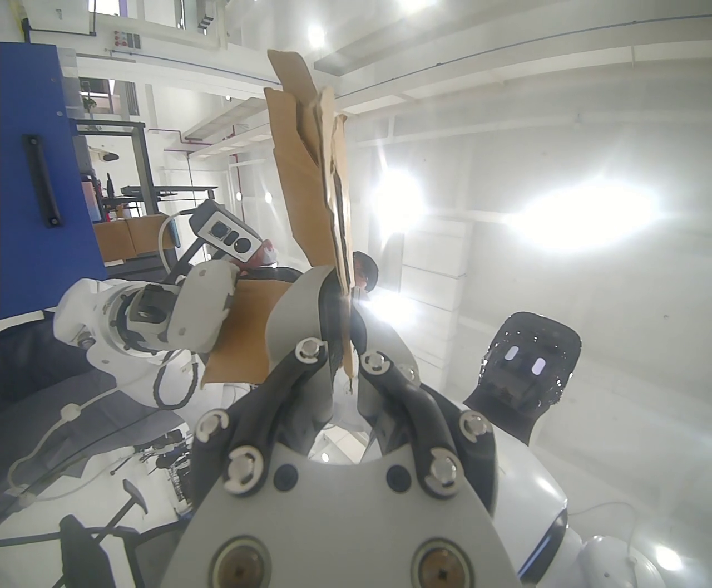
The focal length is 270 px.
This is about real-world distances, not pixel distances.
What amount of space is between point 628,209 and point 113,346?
477.7 cm

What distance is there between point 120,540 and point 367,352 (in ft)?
6.314

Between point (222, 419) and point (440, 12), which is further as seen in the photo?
point (440, 12)

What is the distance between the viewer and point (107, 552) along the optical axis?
1.116 metres

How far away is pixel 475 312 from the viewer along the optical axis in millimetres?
4526

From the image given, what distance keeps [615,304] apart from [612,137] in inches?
82.52

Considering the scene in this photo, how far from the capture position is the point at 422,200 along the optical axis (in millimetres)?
4832

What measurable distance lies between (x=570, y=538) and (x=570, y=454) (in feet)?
15.254

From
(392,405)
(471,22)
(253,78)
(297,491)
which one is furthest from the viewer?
(253,78)

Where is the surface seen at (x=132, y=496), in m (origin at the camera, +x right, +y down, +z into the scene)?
(-0.960, 0.912, 1.107)

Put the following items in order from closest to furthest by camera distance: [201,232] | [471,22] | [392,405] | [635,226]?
[392,405]
[201,232]
[635,226]
[471,22]

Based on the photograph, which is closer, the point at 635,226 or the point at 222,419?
the point at 222,419

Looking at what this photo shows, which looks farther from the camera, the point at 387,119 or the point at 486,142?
the point at 387,119

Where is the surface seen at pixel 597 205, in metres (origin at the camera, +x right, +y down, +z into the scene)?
(3.255, -1.144, 3.249)

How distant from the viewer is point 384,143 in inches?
201.80

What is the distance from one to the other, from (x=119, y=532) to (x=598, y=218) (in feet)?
17.226

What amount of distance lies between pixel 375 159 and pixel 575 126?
3.202 m

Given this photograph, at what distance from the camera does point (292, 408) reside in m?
0.078

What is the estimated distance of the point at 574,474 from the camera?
11.410 ft

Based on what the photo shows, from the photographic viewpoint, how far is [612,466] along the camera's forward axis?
315.0cm

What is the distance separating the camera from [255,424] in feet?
0.231

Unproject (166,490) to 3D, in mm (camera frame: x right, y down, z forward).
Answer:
(-2816, 3076, 3940)

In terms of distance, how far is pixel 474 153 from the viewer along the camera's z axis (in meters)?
4.142
